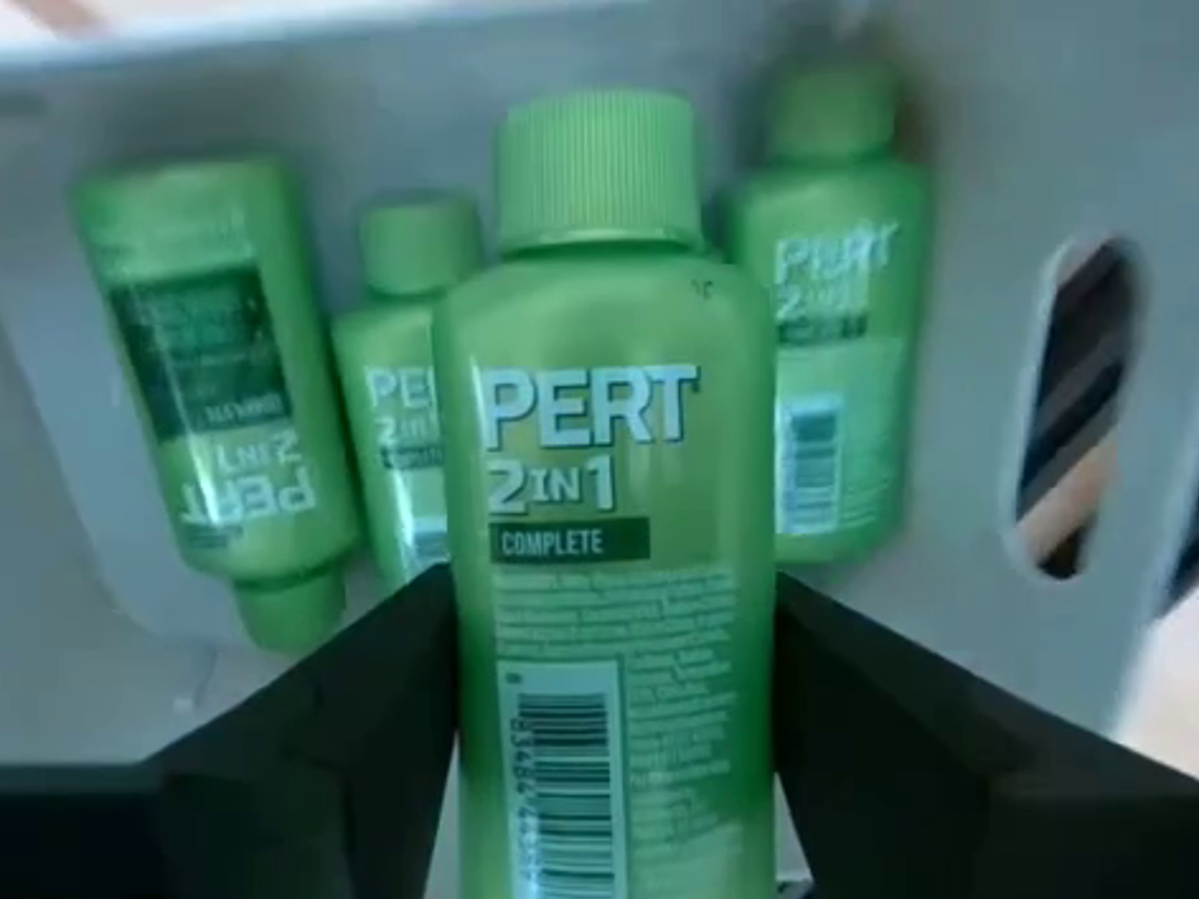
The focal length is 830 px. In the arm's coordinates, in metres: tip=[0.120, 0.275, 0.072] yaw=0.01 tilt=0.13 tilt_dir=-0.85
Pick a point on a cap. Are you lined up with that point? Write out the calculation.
Cap: at (593, 148)
Going straight down, the gripper lands at: (610, 601)
Gap right in the image ≈ -0.004 m
Gap up in the image ≈ 0.056 m
Image right, in the arm's axes = (cos(yaw), sin(yaw)) = (cos(0.01), sin(0.01)) = (1.000, 0.010)
Image up, in the arm's axes = (-sin(yaw), cos(yaw)) = (-0.010, 1.000)
Move = gap right × image right + gap up × image up = -0.004 × (1.000, 0.010) + 0.056 × (-0.010, 1.000) = (-0.005, 0.056) m
New position = tip + move = (0.120, 0.275) + (-0.005, 0.056) = (0.115, 0.331) m
Length of the move = √((-0.005)² + 0.056²) = 0.056 m
Lined up (within 0.02 m)? 0.056 ≥ 0.02, so no
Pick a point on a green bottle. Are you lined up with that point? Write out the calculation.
Green bottle: at (605, 341)
Going straight down, the gripper lands at: (610, 601)
Gap right in the image ≈ -0.005 m
Gap up in the image ≈ 0.040 m
Image right, in the arm's axes = (cos(yaw), sin(yaw)) = (cos(0.01), sin(0.01)) = (1.000, 0.010)
Image up, in the arm's axes = (-sin(yaw), cos(yaw)) = (-0.010, 1.000)
Move = gap right × image right + gap up × image up = -0.005 × (1.000, 0.010) + 0.040 × (-0.010, 1.000) = (-0.005, 0.040) m
New position = tip + move = (0.120, 0.275) + (-0.005, 0.040) = (0.115, 0.315) m
Length of the move = √((-0.005)² + 0.040²) = 0.040 m
Lined up (within 0.02 m)? 0.040 ≥ 0.02, so no
